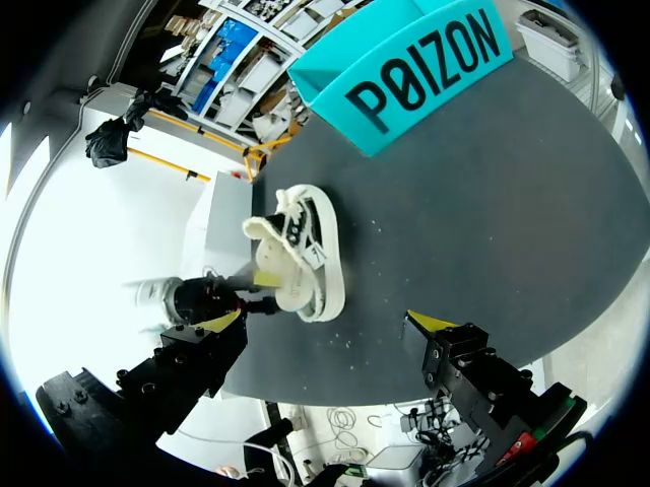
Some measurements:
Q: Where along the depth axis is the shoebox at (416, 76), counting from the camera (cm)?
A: 22.5 centimetres
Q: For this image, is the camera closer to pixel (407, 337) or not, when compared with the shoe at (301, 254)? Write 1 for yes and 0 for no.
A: 1
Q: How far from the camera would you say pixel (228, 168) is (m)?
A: 2.134 metres
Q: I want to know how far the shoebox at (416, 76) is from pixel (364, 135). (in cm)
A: 13.5 centimetres
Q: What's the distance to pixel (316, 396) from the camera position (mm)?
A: 311 millimetres
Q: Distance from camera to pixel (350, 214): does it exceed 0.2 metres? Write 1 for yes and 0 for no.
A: 1
